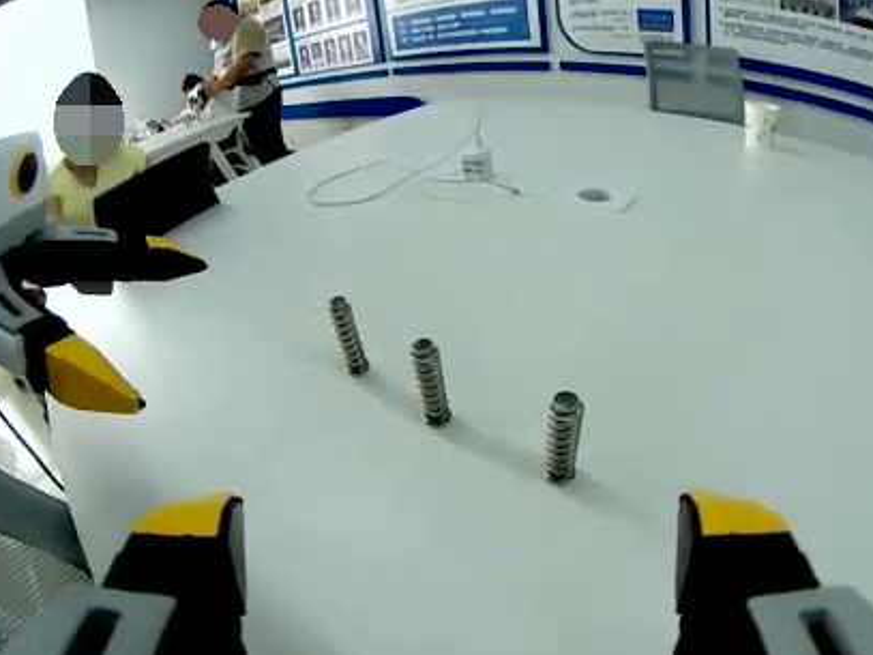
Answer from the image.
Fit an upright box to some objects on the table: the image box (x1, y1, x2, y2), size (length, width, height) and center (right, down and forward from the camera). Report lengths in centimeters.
1. metal spring: [545, 391, 583, 481]; [1.4, 0.9, 5.8]; [5.9, 5.7, 20.5] cm
2. metal spring: [412, 337, 450, 425]; [1.2, 0.8, 5.7]; [-0.2, 3.5, 25.0] cm

